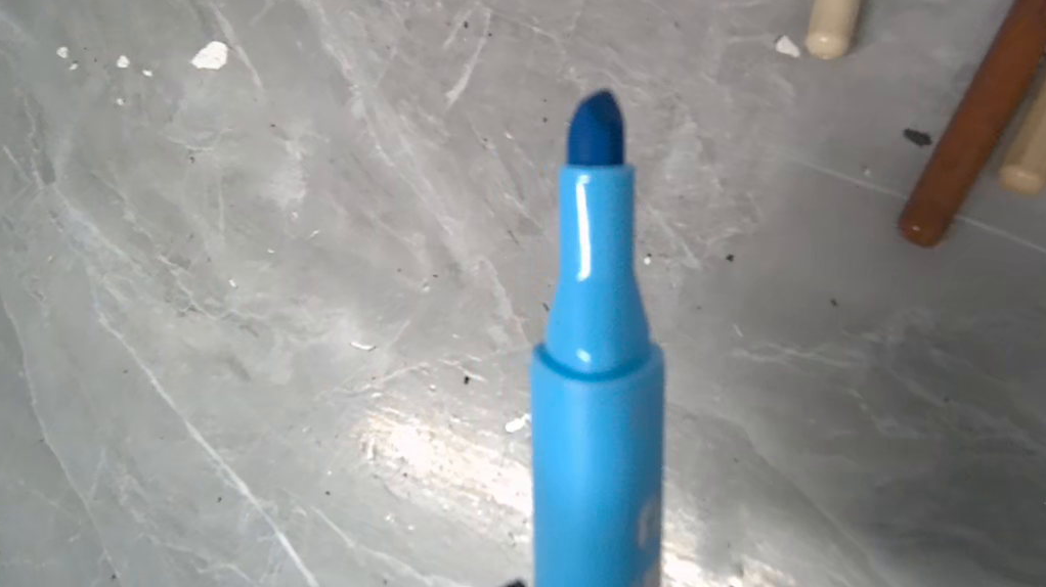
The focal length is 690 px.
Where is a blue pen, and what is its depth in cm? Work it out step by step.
Location: (598, 363)
Opposite edges: (534, 486), (661, 486)
Apparent span = 661 - 534 = 127 px
Actual span ≈ 1.4 cm
Distance from the camera = focal length * actual span / apparent span = 690 * 1.4 / 127 = 7.6 cm
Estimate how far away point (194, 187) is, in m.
0.217
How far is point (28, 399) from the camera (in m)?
0.234
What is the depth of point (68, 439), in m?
0.228
